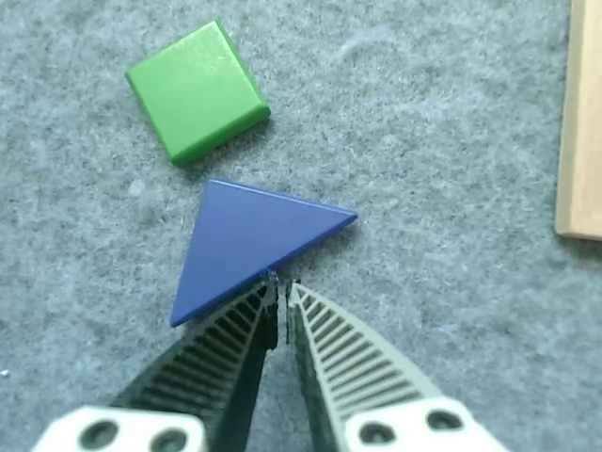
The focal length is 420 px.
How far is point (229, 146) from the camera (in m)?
0.141
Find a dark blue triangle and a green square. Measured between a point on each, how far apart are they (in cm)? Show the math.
Dark blue triangle: pixel (249, 240), depth ≈ 12.7 cm
Green square: pixel (197, 88), depth ≈ 13.4 cm
Gap across the image ≈ 5.1 cm
Depth gap = 13.4 - 12.7 = 0.7 cm
Total distance = sqrt(gap across the image^2 + depth gap^2) = sqrt(5.1^2 + 0.7^2) = 5.1 cm
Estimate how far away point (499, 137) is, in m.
0.133
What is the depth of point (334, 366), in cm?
8.9
